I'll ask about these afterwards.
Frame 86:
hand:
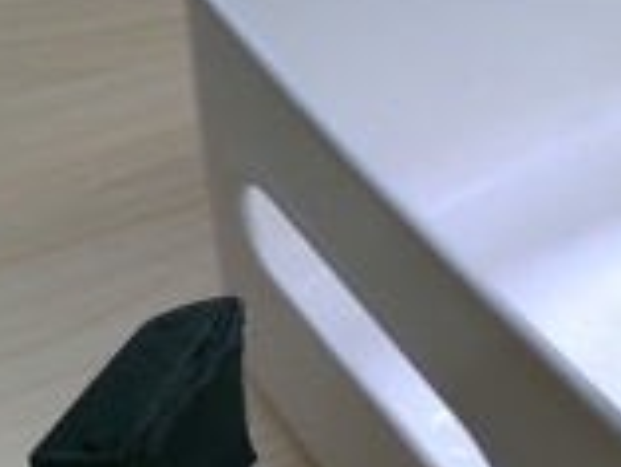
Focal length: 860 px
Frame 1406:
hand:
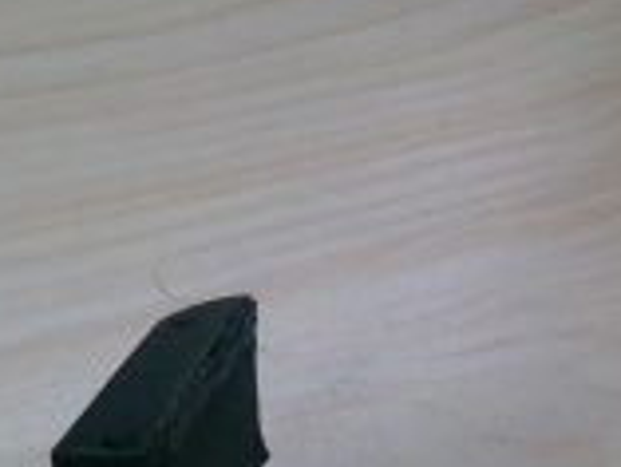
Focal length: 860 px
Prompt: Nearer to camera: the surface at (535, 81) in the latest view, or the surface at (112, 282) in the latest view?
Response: Closer: the surface at (112, 282) in the latest view

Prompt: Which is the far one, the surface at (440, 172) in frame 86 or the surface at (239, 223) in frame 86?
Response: The surface at (440, 172) in frame 86 is the farther one.

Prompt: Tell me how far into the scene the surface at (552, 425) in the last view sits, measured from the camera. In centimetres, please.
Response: Its depth is about 15.0 cm.

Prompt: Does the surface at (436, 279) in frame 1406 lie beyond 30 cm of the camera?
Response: No.

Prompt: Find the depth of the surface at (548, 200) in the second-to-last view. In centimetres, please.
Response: It's 31.3 cm away.

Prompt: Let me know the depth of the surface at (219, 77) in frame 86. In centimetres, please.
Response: Around 17.6 cm.

